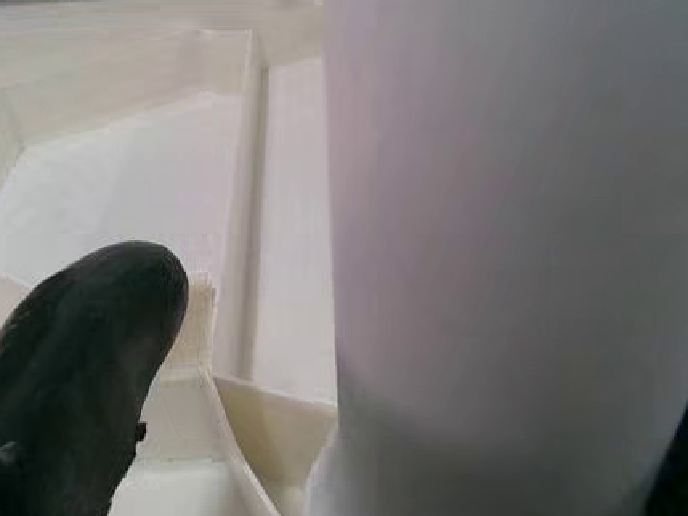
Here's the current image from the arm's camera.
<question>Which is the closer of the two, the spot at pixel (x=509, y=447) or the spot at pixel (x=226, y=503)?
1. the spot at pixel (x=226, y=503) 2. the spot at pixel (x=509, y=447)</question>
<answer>2. the spot at pixel (x=509, y=447)</answer>
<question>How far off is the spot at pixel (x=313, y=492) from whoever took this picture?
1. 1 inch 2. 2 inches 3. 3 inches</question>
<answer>3. 3 inches</answer>
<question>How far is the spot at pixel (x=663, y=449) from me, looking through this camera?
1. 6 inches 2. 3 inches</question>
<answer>2. 3 inches</answer>
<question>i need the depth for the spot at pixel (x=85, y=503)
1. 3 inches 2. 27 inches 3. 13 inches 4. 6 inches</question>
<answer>1. 3 inches</answer>
